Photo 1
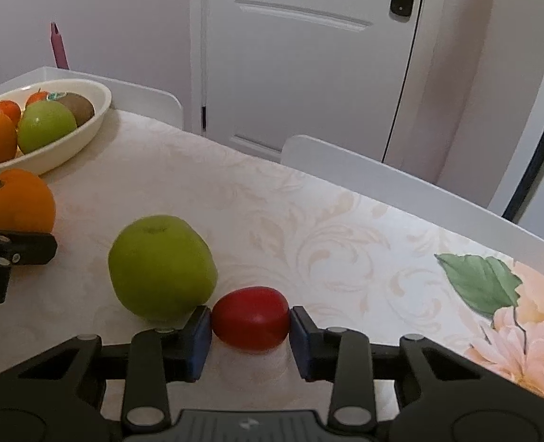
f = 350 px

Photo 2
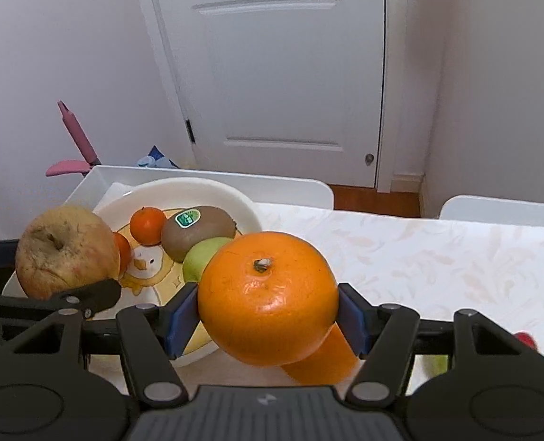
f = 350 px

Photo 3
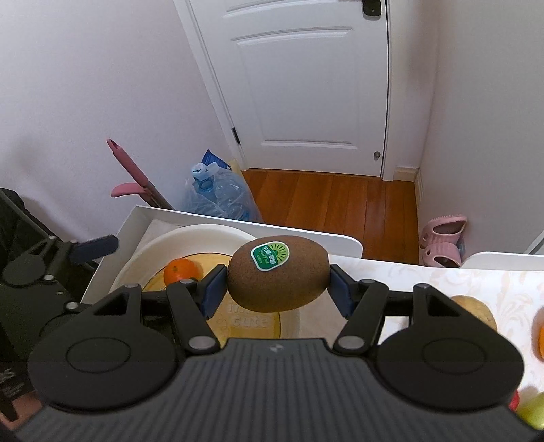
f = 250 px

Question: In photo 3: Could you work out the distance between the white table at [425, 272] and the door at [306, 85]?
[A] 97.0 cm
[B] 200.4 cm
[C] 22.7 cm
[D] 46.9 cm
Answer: [A]

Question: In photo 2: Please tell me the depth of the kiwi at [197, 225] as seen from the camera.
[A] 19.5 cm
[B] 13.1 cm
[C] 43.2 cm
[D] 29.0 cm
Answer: [D]

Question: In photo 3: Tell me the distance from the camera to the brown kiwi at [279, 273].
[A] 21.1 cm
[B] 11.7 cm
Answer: [B]

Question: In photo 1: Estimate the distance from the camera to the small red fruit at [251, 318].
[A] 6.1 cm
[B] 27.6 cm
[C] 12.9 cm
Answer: [C]

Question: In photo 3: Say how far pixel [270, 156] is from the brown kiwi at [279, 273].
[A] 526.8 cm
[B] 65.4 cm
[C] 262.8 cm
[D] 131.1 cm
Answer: [D]

